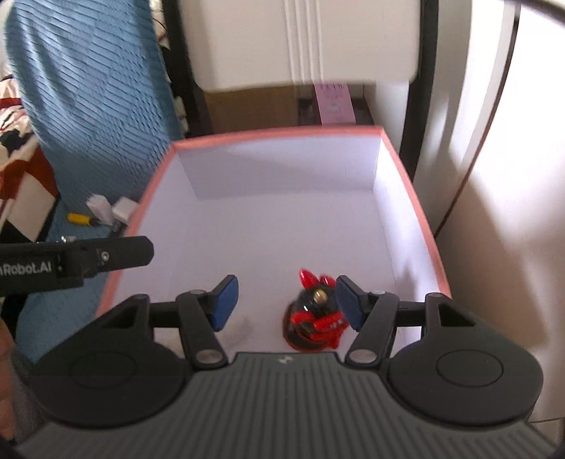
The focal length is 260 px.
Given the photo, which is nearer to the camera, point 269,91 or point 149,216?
point 149,216

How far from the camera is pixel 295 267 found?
0.342 meters

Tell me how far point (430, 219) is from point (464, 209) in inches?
4.75

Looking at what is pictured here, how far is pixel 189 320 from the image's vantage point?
7.2 cm

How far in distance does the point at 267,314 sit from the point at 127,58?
1.292 ft

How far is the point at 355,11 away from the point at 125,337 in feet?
1.165

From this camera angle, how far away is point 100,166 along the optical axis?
1.296 feet

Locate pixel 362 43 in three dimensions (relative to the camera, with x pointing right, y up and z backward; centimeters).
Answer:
(9.3, 21.6, -26.4)

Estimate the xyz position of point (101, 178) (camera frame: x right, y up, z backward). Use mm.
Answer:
(-365, 75, -414)

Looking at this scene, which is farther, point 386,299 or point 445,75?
point 445,75

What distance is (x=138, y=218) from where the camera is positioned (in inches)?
10.56

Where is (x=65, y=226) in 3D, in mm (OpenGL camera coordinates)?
(-498, -22, -431)

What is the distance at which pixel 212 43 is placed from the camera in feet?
0.882

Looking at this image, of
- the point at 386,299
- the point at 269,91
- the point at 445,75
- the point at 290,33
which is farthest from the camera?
the point at 269,91

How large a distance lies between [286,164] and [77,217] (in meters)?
0.461

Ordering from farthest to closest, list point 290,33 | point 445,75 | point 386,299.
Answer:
point 445,75 > point 290,33 > point 386,299

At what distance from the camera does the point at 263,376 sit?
50mm

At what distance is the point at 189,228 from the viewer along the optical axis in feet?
1.274

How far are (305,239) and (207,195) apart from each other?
184 millimetres

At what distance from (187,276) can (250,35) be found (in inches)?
13.04

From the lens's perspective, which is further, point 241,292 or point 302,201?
point 302,201

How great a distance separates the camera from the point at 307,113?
116.0 cm

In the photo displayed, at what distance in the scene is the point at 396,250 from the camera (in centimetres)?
31.8
